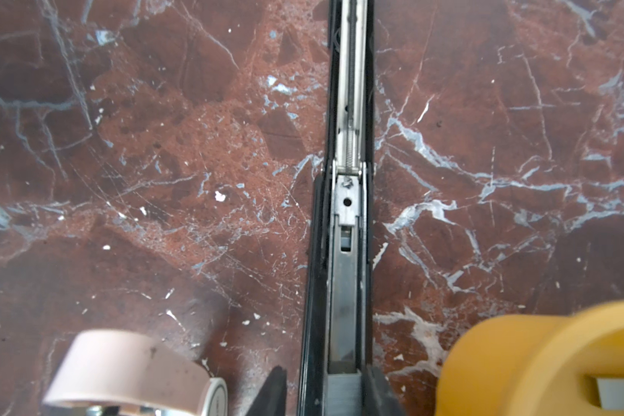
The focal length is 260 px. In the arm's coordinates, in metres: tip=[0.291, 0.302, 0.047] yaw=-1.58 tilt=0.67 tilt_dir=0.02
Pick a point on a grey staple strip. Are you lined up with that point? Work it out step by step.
Grey staple strip: pixel (344, 400)
Where the gripper would land if lowered straight down: (319, 379)
Gap right in the image ≈ 0.009 m
Gap up in the image ≈ -0.006 m
Image right, in the arm's axes = (cos(yaw), sin(yaw)) = (cos(-1.58), sin(-1.58)) = (-0.009, -1.000)
Image up, in the arm's axes = (-sin(yaw), cos(yaw)) = (1.000, -0.009)
Move = gap right * image right + gap up * image up = 0.009 * (-0.009, -1.000) + (-0.006) * (1.000, -0.009) = (-0.006, -0.009) m
Goal = tip + move = (0.291, 0.302) + (-0.006, -0.009) = (0.285, 0.293) m
Length of the move = sqrt((-0.006)^2 + (-0.009)^2) = 0.011 m
Lined up (within 0.02 m)? 0.011 < 0.02, so yes
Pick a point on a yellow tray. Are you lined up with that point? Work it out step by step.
Yellow tray: pixel (521, 377)
Where the gripper would land if lowered straight down: (319, 379)
Gap right in the image ≈ 0.056 m
Gap up in the image ≈ 0.009 m
Image right, in the arm's axes = (cos(yaw), sin(yaw)) = (cos(-1.58), sin(-1.58)) = (-0.009, -1.000)
Image up, in the arm's axes = (-sin(yaw), cos(yaw)) = (1.000, -0.009)
Move = gap right * image right + gap up * image up = 0.056 * (-0.009, -1.000) + 0.009 * (1.000, -0.009) = (0.008, -0.056) m
Goal = tip + move = (0.291, 0.302) + (0.008, -0.056) = (0.299, 0.246) m
Length of the move = sqrt(0.008^2 + (-0.056)^2) = 0.057 m
Lined up (within 0.02 m)? 0.057 >= 0.02, so no
